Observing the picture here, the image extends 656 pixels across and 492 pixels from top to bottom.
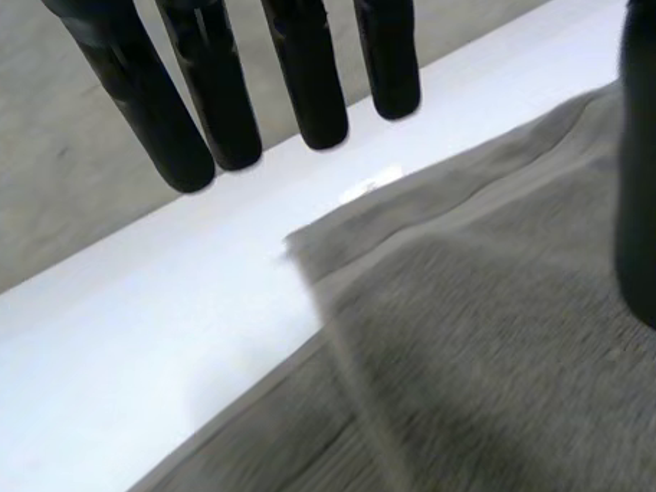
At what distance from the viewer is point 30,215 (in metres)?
0.628

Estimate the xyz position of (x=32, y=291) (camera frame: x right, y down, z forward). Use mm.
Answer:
(-296, 46, 594)

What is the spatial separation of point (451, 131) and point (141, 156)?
35.2cm

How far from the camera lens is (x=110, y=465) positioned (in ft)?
0.918

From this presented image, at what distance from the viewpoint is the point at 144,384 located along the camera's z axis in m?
0.334

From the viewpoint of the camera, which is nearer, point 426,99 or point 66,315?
point 66,315

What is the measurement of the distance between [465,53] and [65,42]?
0.468 metres

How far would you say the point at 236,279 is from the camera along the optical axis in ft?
1.344

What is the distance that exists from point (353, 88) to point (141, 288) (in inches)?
15.68

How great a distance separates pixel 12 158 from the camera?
607 millimetres

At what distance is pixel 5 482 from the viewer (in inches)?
12.00

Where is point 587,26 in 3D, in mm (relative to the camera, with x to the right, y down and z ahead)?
(296, -251, 618)

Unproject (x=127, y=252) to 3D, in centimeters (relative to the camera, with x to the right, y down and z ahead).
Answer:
(-19.5, 0.6, 57.2)

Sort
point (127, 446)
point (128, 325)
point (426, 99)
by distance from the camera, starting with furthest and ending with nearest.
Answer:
point (426, 99), point (128, 325), point (127, 446)

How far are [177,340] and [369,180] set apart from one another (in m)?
0.209

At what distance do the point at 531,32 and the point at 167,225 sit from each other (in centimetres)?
50.5

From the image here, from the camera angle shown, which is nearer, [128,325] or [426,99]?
[128,325]

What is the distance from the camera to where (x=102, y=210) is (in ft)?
2.145

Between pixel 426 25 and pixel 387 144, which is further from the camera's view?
pixel 426 25

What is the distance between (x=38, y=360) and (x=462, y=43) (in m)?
0.643

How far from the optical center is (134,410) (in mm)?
315

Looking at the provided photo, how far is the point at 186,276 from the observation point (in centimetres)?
45.4

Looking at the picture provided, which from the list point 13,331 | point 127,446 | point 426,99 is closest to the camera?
point 127,446
